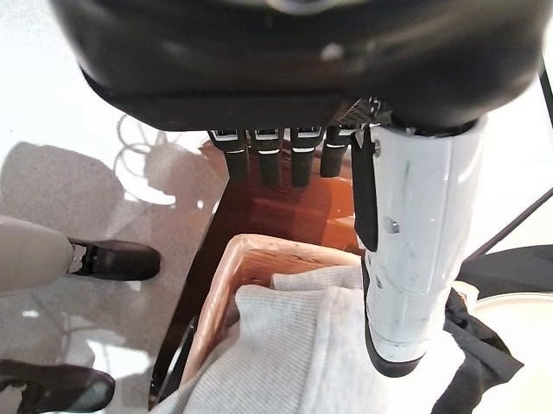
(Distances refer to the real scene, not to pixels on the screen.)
Q: distance between the point at column 132, row 205 and the point at column 489, row 279?
Around 22.7in.
Q: distance between the point at column 134, row 322 and the point at column 72, row 331?
Around 3.5in.
Q: distance between the point at column 161, row 142 and the point at column 58, row 44?
Around 8.3in.
Could you estimate how far the point at column 134, row 322 is from the camera?
It's 18.8in away.
Estimate the camera's range to the point at column 132, row 205.
18.8in or so.
